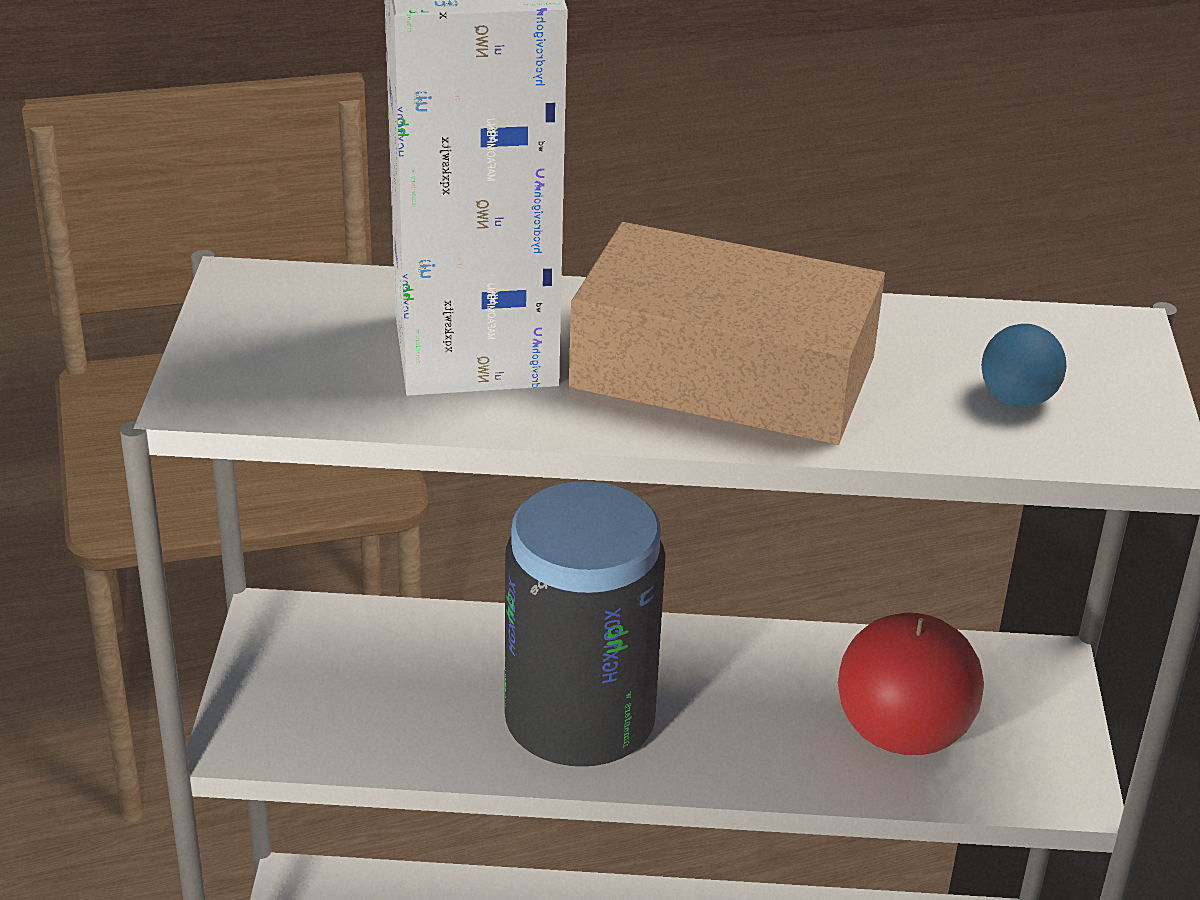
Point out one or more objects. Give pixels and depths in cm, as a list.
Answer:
- box (726, 331): 94.2 cm
- jar (583, 623): 103.4 cm

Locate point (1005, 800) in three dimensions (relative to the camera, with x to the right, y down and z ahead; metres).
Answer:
(0.215, 0.186, 1.092)

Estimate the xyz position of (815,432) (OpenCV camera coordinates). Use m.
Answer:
(0.100, -0.008, 0.958)

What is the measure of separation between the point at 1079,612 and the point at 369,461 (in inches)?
24.97

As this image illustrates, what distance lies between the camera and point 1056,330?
3.422 ft

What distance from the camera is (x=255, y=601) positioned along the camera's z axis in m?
1.202

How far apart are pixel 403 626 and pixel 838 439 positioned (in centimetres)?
34.0

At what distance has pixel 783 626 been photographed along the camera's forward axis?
1198mm

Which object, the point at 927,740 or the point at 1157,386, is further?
the point at 927,740

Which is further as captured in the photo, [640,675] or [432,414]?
[640,675]

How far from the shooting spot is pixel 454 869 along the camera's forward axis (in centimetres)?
134.0

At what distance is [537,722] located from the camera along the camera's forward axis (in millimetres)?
1084

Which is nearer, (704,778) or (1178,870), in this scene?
(704,778)

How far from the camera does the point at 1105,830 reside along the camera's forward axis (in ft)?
3.532

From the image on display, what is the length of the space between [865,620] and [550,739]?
2.041 meters

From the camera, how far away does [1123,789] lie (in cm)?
138.9

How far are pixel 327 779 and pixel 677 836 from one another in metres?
1.685

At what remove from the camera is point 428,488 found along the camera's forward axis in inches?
130.18
